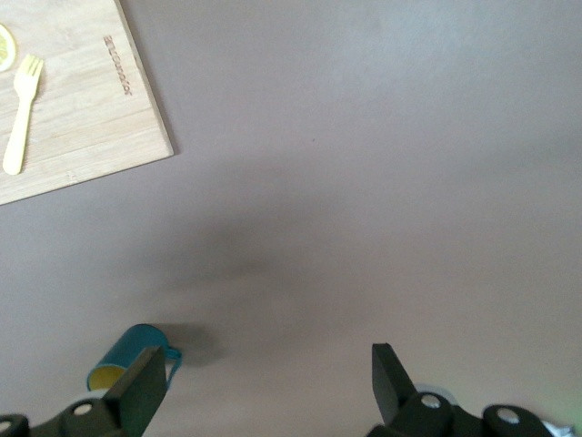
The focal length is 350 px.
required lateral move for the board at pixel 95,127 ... left
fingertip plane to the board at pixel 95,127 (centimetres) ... 32.5
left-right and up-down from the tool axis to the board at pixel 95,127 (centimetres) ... left by 25.0, then up by 14.8
